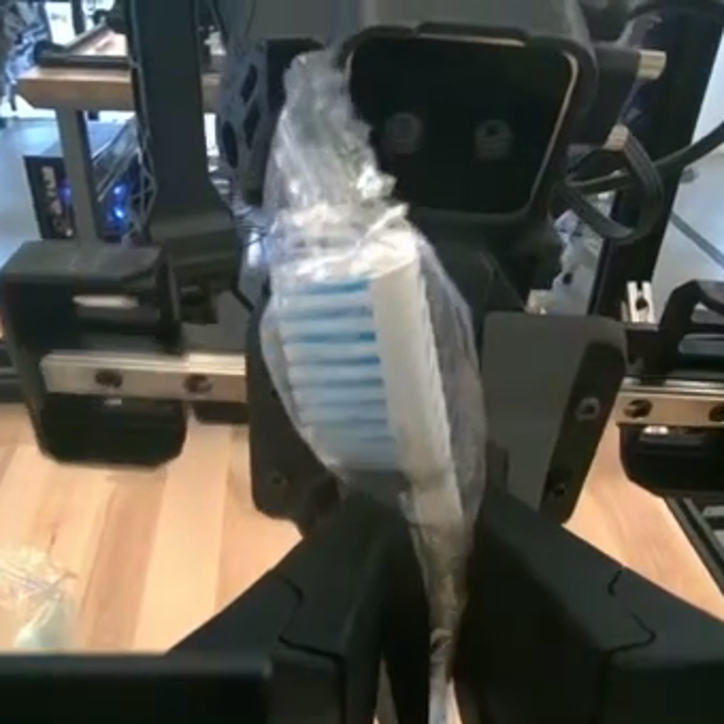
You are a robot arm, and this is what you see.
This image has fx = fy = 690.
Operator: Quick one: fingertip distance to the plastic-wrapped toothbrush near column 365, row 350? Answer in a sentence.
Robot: From the end effector fingertips to the plastic-wrapped toothbrush near column 365, row 350 it is 1.5 inches.
